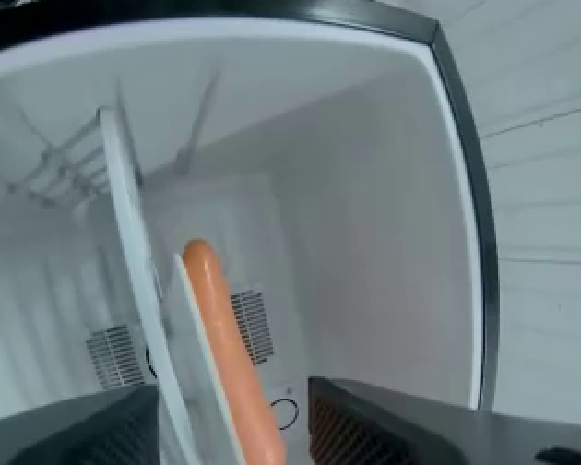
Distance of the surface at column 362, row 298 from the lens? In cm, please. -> 22.3 cm.
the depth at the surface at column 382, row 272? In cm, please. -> 20.0 cm.
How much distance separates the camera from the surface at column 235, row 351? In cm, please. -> 15.6 cm.
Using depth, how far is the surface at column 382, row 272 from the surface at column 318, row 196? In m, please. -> 0.085 m.
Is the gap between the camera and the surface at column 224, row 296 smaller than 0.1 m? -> No.
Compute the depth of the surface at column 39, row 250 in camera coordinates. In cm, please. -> 20.4 cm.
